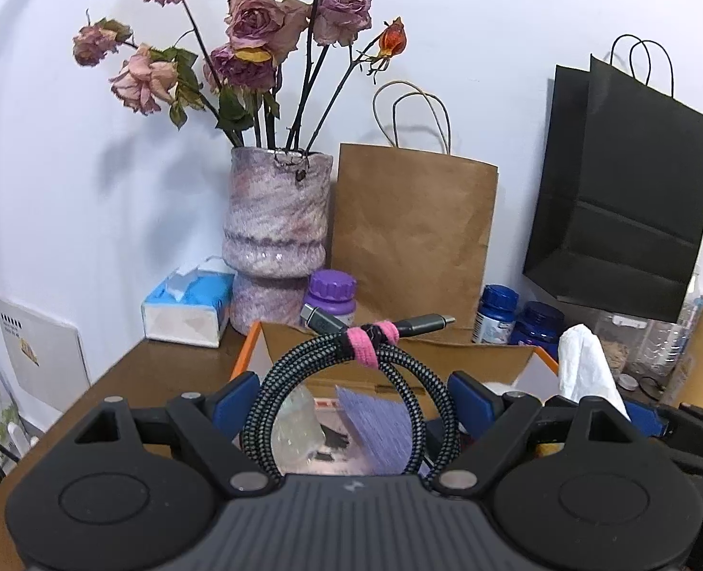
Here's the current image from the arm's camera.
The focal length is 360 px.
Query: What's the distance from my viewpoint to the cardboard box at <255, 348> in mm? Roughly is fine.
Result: 312 mm.
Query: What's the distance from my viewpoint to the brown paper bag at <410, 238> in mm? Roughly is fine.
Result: 425 mm.
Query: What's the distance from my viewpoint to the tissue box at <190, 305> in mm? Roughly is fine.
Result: 390 mm.
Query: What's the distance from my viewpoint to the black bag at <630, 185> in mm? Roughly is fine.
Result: 338 mm.
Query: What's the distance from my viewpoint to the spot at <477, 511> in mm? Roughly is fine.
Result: 49 mm.
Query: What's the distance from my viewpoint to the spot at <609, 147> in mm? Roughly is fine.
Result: 330 mm.
